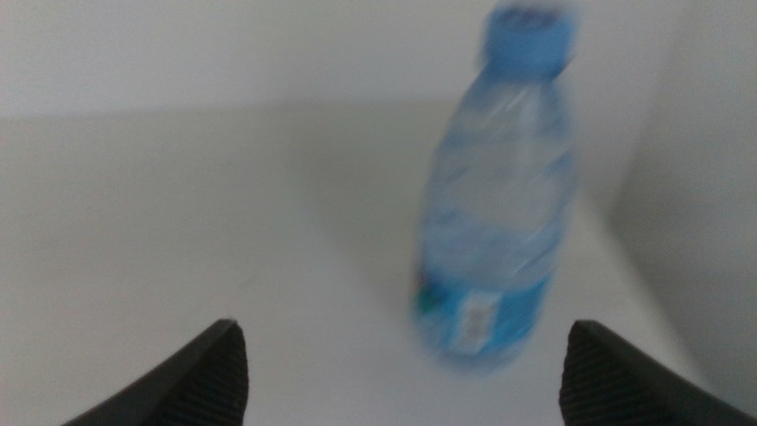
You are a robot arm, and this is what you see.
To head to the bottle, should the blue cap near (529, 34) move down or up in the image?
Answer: down
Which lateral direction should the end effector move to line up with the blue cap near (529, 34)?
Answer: right
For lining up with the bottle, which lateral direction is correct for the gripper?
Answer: right
